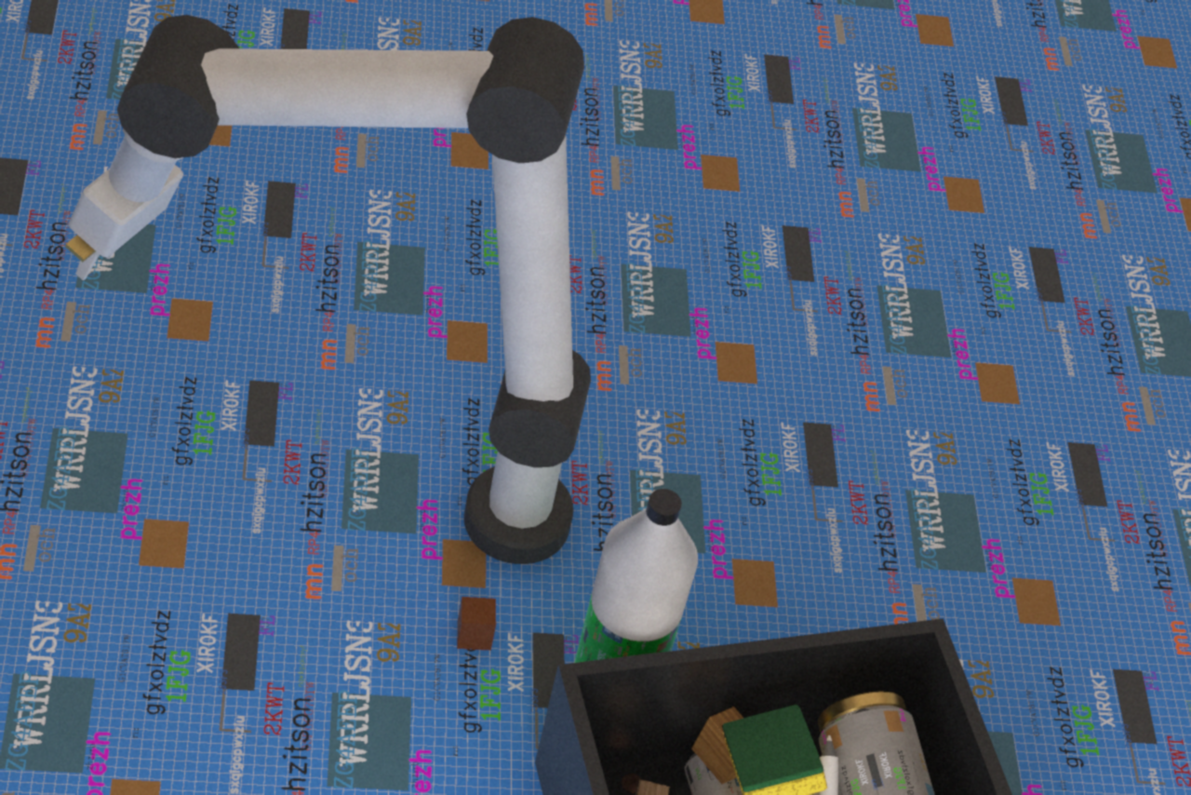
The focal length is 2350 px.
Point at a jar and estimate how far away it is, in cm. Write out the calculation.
Pixel: (875, 746)
Opposite edges: (838, 760), (917, 738)
Size in the image = √((917 - 838)² + (760 - 738)²) = 82 px
Physical size ≈ 7.6 cm
Distance from the camera = focal length · physical size / size in the image = 2350 · 7.6 / 82 = 217.8 cm
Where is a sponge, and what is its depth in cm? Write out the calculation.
Pixel: (774, 754)
Opposite edges: (733, 767), (814, 746)
Size in the image = √((814 - 733)² + (767 - 746)²) = 84 px
Physical size ≈ 7.5 cm
Distance from the camera = focal length · physical size / size in the image = 2350 · 7.5 / 84 = 209.8 cm
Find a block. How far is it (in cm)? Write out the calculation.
Pixel: (476, 623)
Opposite edges: (475, 649), (477, 598)
Size in the image = √((477 - 475)² + (649 - 598)²) = 51 px
Physical size ≈ 5.3 cm
Distance from the camera = focal length · physical size / size in the image = 2350 · 5.3 / 51 = 244.2 cm
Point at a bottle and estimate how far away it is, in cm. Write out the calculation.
Pixel: (640, 584)
Opposite edges: (597, 569), (688, 592)
Size in the image = √((688 - 597)² + (592 - 569)²) = 94 px
Physical size ≈ 8.6 cm
Distance from the camera = focal length · physical size / size in the image = 2350 · 8.6 / 94 = 215.0 cm
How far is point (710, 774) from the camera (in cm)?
222.4
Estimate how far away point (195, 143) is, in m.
2.025
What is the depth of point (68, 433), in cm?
244.0
